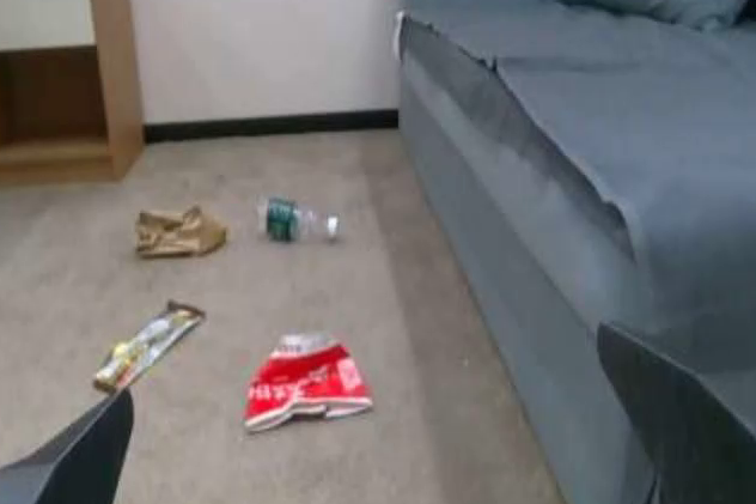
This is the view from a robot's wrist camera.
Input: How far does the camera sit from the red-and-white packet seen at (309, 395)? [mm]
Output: Around 763 mm.
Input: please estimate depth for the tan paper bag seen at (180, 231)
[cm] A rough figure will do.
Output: Maybe 116 cm.
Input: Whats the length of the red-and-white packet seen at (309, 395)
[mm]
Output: About 148 mm.
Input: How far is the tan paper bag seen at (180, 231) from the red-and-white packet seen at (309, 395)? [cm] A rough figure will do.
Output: Estimated: 51 cm.
